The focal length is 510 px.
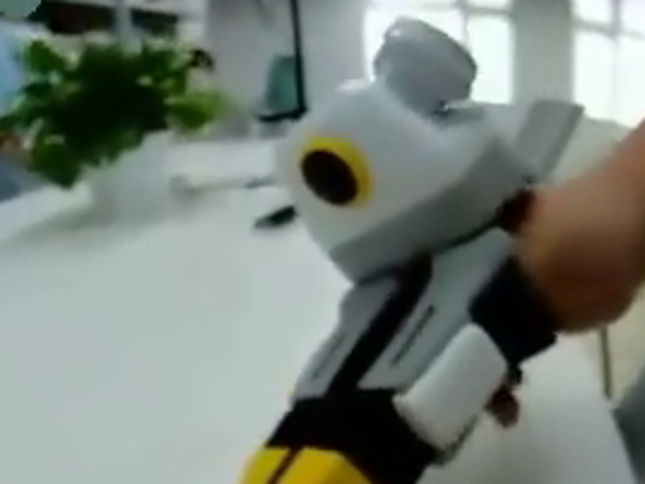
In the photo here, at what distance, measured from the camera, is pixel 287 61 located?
6.673 ft

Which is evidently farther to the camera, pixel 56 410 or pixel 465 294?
pixel 56 410

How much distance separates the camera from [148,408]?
27.5 centimetres

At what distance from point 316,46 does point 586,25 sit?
2698 millimetres

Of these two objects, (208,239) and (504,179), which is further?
(208,239)

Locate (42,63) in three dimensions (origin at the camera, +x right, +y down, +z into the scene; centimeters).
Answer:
(-42.6, -31.7, 70.6)

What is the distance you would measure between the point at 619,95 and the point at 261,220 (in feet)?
16.55

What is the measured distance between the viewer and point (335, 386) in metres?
0.17

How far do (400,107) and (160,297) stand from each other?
0.34 m

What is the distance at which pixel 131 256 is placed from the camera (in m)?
0.57

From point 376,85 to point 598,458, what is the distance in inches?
8.42

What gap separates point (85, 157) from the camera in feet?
2.33

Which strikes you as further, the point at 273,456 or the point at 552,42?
the point at 552,42

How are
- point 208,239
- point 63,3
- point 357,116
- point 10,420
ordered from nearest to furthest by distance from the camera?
point 357,116 < point 10,420 < point 208,239 < point 63,3

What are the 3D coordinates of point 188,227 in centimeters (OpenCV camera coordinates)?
(-17.9, -2.4, 68.3)

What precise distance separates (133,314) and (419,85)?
1.064 feet

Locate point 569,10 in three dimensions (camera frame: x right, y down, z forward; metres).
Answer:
(2.414, -2.451, 4.323)

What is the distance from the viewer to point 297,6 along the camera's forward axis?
204.9cm

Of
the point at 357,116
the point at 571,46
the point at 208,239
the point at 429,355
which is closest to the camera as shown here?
the point at 429,355

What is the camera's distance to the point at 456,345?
133mm

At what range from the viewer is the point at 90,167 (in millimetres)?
731

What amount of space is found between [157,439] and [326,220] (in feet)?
0.50

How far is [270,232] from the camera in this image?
0.63 meters
